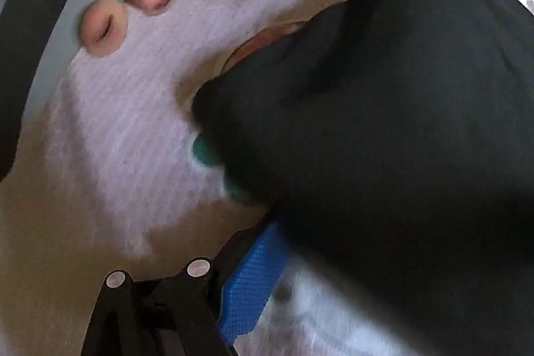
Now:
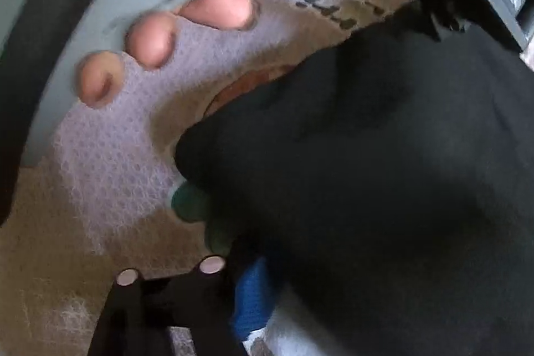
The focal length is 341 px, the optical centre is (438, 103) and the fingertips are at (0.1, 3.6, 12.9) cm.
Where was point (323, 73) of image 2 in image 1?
[332, 24]
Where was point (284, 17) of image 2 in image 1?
out of view
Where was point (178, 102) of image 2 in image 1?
[200, 61]
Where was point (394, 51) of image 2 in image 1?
[399, 2]
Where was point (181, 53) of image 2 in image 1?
[198, 13]
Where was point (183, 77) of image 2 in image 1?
[204, 38]
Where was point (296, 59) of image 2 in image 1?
[309, 15]
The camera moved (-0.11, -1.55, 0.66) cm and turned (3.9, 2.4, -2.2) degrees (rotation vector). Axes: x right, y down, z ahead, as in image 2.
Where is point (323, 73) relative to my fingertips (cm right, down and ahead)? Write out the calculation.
Match in image 1: (332, 24)
Lens distortion: too large to triangulate
Estimated depth ~ 13.0 cm
Right of the camera ~ -4.6 cm
Down from the camera ~ -1.2 cm
From the fingertips = (right, down, depth) - fingertips = (-4.6, -1.2, 13.0) - (0.1, 3.6, 12.9) = (-4.7, -4.8, 0.1) cm
Is that point where the fingertips would close? no
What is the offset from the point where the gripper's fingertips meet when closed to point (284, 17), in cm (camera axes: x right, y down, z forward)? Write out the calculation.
Match in image 1: out of view, so can't triangulate
Estimated depth ~ 17.4 cm
Right of the camera ~ -8.7 cm
Down from the camera ~ -4.8 cm
From the fingertips = (right, down, depth) - fingertips = (-8.7, -4.8, 17.4) - (0.1, 3.6, 12.9) = (-8.8, -8.4, 4.5) cm
Is that point where the fingertips would close? no
